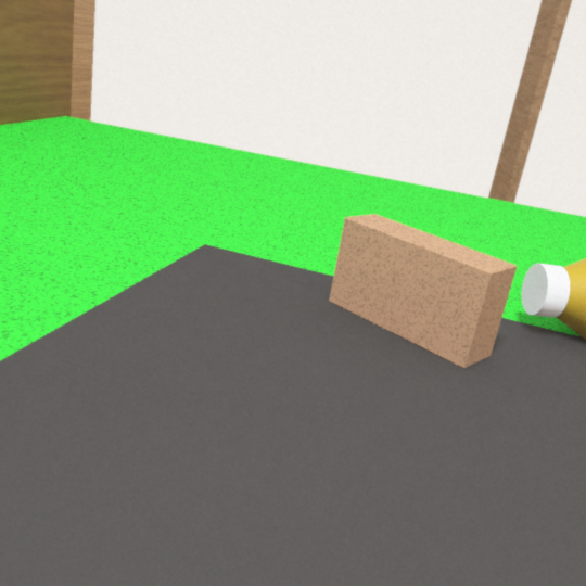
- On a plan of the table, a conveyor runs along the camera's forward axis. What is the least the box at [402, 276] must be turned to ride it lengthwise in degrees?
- 49 degrees.
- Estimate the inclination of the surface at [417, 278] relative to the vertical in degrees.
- 0 degrees.
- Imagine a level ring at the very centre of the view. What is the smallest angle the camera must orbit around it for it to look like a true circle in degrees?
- 69 degrees.
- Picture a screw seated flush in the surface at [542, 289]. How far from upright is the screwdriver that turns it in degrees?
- 90 degrees.
